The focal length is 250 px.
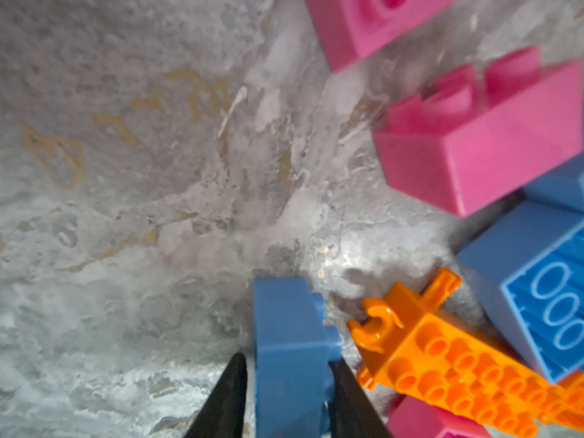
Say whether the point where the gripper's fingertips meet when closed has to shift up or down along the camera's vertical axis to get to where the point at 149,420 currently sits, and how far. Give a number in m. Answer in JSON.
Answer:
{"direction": "down", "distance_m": 0.028}

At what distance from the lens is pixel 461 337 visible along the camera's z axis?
9.1 cm

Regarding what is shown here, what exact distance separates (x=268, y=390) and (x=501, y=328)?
10.0 centimetres

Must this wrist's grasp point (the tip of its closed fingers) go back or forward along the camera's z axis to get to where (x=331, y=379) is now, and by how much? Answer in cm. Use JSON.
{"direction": "back", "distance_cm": 1.8}

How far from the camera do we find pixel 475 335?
0.097 meters

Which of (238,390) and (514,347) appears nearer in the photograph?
(238,390)

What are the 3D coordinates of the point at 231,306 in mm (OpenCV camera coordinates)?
(-23, 31, 91)

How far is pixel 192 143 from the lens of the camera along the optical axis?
7.2cm

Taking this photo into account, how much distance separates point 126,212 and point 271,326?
0.179 ft

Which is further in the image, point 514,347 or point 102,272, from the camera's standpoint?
point 514,347

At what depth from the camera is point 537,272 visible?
8.3cm

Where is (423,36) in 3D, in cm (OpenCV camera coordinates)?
(3.8, -5.0, 7.4)

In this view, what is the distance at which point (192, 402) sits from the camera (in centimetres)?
10.3

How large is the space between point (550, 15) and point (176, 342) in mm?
161

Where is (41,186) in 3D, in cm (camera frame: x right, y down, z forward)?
(-7.2, -0.9, 6.8)

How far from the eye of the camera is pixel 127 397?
9.6 centimetres

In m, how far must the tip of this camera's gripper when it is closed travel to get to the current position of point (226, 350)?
0.024

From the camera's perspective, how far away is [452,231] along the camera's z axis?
0.098 meters

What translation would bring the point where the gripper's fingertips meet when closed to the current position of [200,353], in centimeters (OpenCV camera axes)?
(-3.3, -0.4, 0.3)

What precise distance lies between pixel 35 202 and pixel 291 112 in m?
0.079

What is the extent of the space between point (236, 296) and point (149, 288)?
30 millimetres

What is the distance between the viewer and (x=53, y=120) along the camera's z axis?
6.4 centimetres

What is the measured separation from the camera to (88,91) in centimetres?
6.4

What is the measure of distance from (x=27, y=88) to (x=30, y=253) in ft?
0.147

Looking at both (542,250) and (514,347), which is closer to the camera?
(542,250)
